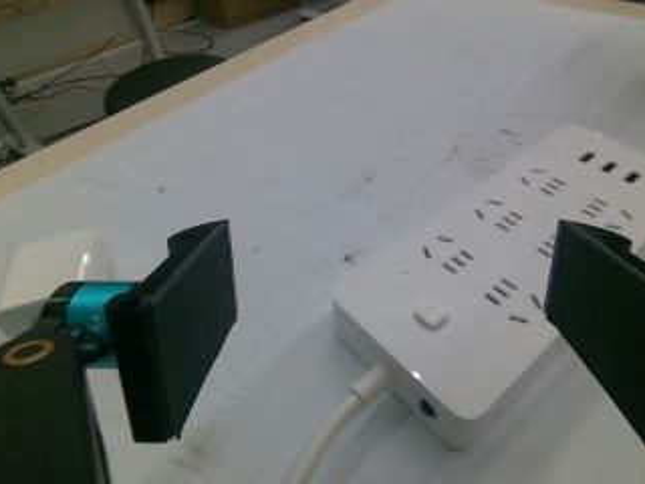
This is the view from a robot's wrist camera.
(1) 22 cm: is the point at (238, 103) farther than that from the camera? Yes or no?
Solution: Yes.
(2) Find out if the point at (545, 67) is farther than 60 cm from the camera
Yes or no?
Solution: No.
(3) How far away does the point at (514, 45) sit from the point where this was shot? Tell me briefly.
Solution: The point at (514, 45) has a depth from the camera of 44.9 cm.
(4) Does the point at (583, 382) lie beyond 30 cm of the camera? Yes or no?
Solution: No.
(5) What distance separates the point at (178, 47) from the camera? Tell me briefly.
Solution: The point at (178, 47) appears at a camera distance of 223.2 cm.
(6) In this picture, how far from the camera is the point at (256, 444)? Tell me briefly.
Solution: From the lens, the point at (256, 444) is about 18.9 cm away.
